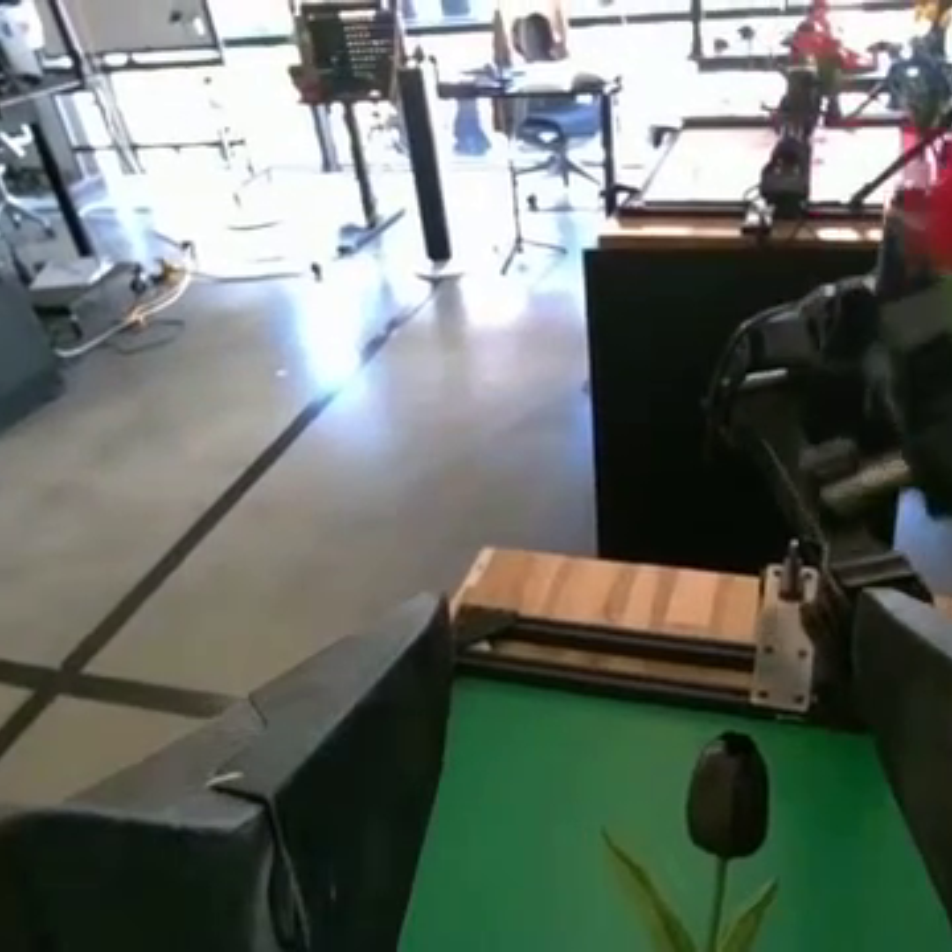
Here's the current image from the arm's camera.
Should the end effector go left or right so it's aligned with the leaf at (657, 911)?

right

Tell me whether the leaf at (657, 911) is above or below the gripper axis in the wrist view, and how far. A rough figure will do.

9 inches down

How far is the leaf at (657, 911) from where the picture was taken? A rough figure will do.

around 14 inches

